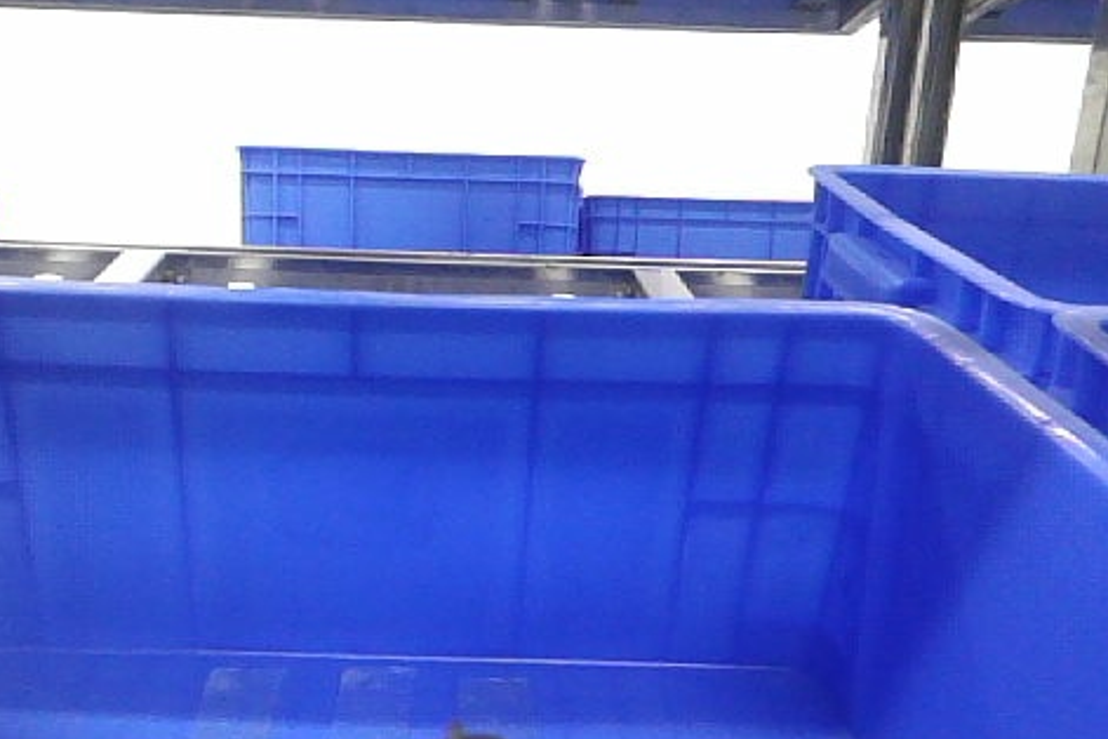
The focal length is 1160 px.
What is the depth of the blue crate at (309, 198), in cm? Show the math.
Actual size ~ 43.2 cm
Opposite edges: (244, 195), (580, 207)
Size in pixels = sqrt((580 - 244)**2 + (207 - 195)**2) = 336 px
Depth = focal length * actual size / size in pixels = 1160 * 43.2 / 336 = 149.1 cm
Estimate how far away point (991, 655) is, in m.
0.360
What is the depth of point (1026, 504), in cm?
34.2
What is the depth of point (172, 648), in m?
0.494
